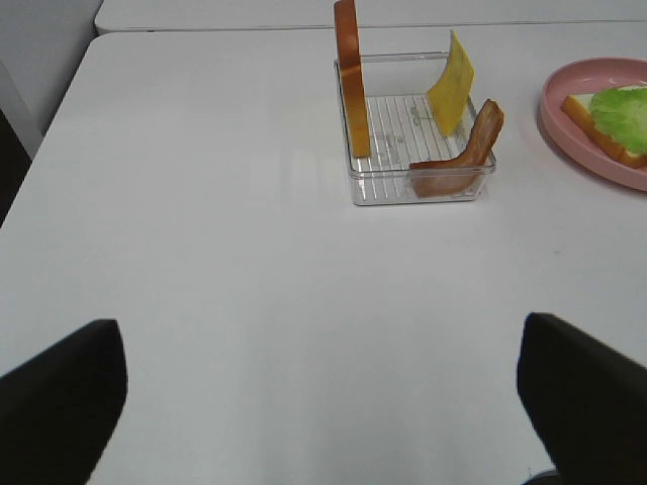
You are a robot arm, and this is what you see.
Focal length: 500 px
How far from the camera would you say the spot at pixel (113, 149) is in centimetres? Use a full sentence.
The camera's distance to the spot at pixel (113, 149) comes out to 53.7 centimetres.
Find the depth of the spot at pixel (355, 413). Answer in centimetres. Use a full sentence.
The camera's distance to the spot at pixel (355, 413) comes out to 35.3 centimetres.
Estimate depth: the spot at pixel (392, 90). Answer in centimetres. Use a full sentence.
Looking through the camera, the spot at pixel (392, 90) is about 59.4 centimetres away.
Is it the spot at pixel (560, 153) or the spot at pixel (636, 443) that's farther from the camera? Use a full sentence.
When the spot at pixel (560, 153) and the spot at pixel (636, 443) are compared by camera distance, the farther is the spot at pixel (560, 153).
